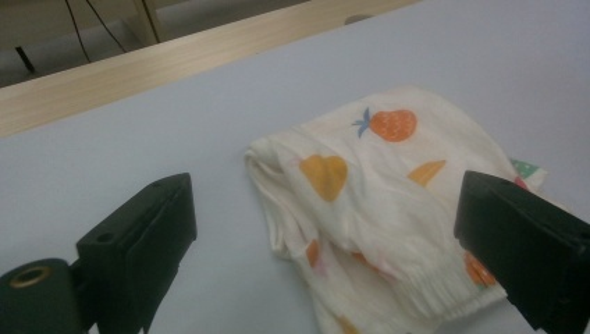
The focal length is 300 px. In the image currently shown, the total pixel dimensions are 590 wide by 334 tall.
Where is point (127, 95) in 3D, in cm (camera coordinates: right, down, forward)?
(-14.8, -6.3, 26.5)

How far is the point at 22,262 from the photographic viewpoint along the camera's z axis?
0.508ft

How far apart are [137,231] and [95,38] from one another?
5.354ft

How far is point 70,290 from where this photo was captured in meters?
0.053

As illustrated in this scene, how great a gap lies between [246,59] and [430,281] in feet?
0.734

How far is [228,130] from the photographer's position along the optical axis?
21.4cm

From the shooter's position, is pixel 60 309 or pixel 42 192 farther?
pixel 42 192

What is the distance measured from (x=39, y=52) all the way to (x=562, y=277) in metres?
1.853

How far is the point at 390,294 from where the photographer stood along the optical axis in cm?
13.9

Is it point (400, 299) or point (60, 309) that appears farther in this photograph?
point (400, 299)

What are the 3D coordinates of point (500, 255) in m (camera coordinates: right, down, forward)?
(0.052, 0.022, 0.076)

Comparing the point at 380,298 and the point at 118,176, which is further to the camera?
the point at 118,176

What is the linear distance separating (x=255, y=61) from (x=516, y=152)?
8.39 inches

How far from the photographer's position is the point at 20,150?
0.199m

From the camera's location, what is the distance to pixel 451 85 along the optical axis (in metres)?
0.251

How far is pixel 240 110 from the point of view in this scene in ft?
0.742

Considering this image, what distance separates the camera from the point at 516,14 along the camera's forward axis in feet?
1.087

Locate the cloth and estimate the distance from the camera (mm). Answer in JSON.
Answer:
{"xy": [376, 202], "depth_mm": 154}
